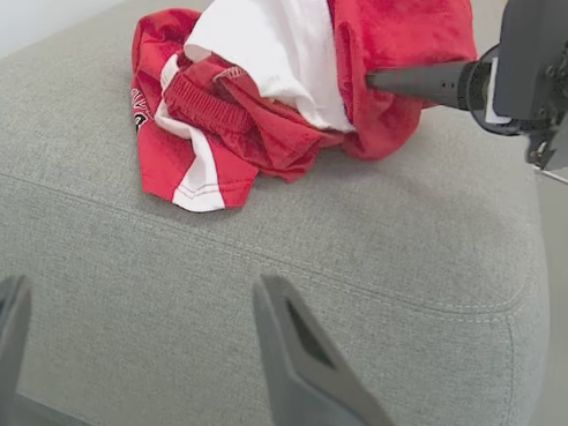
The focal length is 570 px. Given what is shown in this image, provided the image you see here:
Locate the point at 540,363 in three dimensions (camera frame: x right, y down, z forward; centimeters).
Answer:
(17.6, 10.6, 42.7)

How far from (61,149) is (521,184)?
0.367 metres

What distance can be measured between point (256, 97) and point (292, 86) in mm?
24

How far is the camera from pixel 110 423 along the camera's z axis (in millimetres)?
454

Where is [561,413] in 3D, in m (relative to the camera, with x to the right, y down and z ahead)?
(0.344, 0.254, 0.765)

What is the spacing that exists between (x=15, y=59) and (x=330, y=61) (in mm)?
318

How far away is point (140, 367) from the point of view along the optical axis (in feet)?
1.360

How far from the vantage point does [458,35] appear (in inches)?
15.95

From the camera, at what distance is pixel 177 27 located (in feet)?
1.583

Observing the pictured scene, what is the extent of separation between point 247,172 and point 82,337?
0.182 m

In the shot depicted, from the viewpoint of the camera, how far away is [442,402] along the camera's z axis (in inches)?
15.11

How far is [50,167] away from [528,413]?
0.385 m

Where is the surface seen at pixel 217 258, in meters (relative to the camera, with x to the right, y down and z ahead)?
(-0.043, 0.031, 0.387)

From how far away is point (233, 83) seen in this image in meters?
0.387

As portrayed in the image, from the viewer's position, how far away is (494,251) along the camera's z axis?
0.417 metres

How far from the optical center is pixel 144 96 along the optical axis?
0.457 metres

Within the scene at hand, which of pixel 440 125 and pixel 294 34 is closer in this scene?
pixel 294 34

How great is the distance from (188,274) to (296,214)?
0.278ft

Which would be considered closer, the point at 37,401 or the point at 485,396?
the point at 485,396

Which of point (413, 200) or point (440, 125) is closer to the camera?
point (413, 200)

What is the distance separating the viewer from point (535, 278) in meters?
0.431
